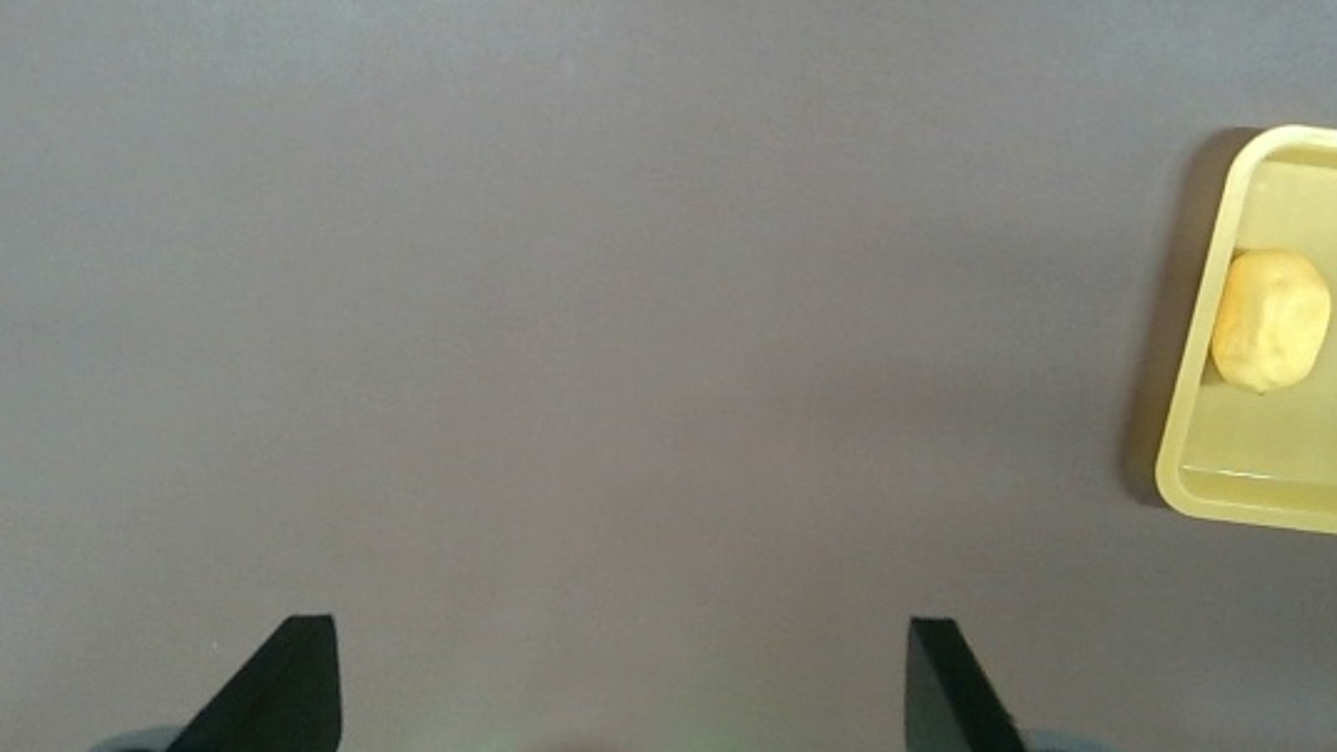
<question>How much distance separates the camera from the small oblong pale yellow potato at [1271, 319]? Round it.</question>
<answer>0.60 meters.</answer>
